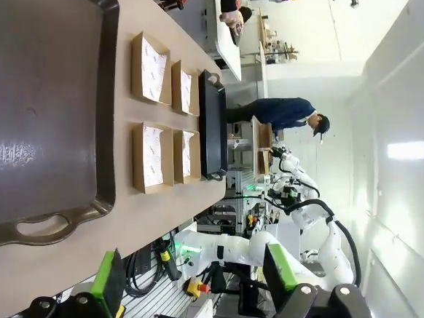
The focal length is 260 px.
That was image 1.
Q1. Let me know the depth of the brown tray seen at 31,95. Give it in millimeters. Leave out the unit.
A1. 275

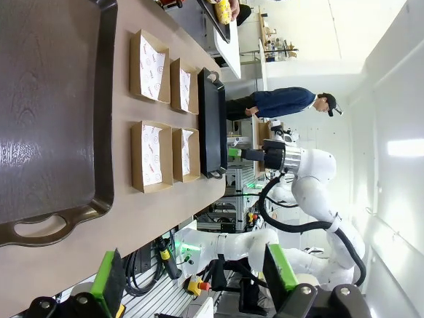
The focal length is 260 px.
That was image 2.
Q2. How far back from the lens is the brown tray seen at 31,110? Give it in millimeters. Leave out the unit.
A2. 275

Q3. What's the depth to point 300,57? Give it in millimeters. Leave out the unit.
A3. 4040

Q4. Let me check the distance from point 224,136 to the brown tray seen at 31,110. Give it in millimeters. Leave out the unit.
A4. 890

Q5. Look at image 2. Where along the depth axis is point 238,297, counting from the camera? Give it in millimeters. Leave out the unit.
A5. 3567

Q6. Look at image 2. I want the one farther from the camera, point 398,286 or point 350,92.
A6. point 350,92

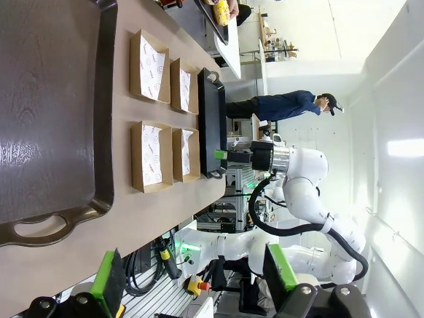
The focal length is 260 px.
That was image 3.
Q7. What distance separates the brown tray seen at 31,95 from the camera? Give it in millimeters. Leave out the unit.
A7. 275

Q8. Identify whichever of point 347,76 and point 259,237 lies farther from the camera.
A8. point 347,76

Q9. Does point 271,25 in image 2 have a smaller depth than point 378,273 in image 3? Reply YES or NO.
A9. NO.

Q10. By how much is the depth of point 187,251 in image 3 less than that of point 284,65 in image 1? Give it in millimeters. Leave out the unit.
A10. 2847

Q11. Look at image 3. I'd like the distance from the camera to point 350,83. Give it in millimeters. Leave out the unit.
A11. 3721

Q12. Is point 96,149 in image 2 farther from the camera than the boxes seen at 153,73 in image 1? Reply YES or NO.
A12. NO.

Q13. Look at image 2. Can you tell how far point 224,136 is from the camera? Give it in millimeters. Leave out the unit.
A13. 1119

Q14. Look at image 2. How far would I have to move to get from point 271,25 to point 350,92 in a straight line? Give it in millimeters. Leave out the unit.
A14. 1775

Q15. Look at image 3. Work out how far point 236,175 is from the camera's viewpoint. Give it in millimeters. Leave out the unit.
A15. 2552

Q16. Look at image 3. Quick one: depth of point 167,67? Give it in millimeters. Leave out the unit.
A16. 644

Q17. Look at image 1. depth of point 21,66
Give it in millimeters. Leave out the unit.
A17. 254

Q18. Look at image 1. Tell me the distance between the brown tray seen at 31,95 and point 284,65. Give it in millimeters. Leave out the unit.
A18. 4086

